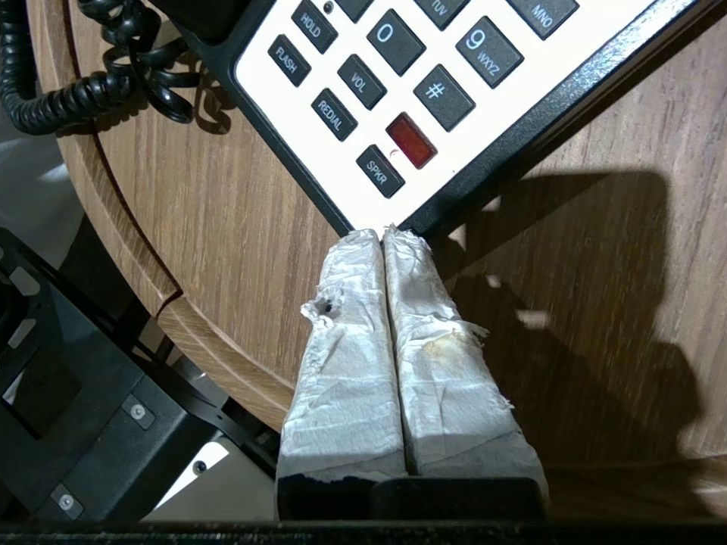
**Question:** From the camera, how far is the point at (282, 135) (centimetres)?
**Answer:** 15.7 centimetres

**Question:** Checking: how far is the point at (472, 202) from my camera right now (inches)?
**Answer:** 5.4 inches

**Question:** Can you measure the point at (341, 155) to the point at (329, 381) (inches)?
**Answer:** 3.4 inches

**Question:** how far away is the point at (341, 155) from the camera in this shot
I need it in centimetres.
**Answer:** 14.9 centimetres

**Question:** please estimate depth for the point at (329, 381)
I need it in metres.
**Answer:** 0.081 metres

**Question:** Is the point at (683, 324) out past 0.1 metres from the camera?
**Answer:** yes

